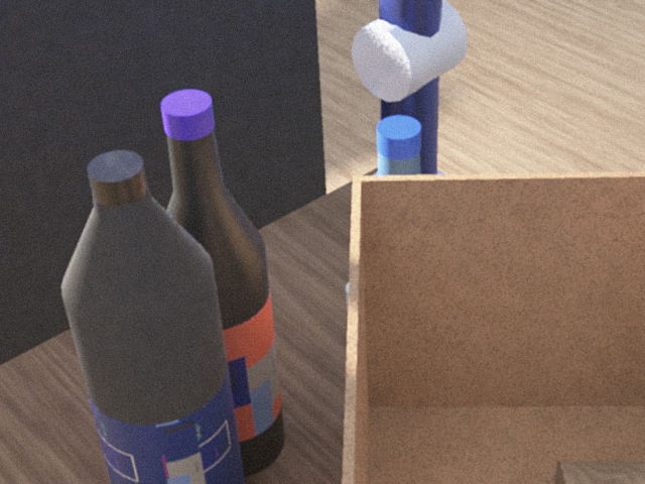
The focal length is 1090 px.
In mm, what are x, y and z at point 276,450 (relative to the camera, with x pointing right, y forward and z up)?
(-34, 813, -156)

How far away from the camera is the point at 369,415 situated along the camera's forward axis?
843 mm

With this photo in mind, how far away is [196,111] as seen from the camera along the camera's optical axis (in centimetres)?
63.9

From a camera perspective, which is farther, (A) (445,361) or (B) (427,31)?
(B) (427,31)

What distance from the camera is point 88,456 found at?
2.720ft

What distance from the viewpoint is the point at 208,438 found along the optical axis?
26.36 inches

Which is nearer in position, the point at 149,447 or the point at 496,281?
the point at 149,447

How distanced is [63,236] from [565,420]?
1.647ft

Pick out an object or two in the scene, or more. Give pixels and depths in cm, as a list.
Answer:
- bottle (150,337): 60.0 cm

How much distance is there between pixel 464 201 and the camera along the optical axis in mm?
722

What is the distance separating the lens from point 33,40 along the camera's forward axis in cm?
92.1

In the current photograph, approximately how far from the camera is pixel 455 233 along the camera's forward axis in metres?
0.74

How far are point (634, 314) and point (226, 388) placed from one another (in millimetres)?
305

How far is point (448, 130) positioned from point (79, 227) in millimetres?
1631

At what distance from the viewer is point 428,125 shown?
95.4 cm

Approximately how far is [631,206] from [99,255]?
0.35m

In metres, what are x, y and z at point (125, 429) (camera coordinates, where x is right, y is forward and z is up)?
(-0.118, 0.649, -0.112)

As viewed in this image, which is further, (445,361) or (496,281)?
(445,361)
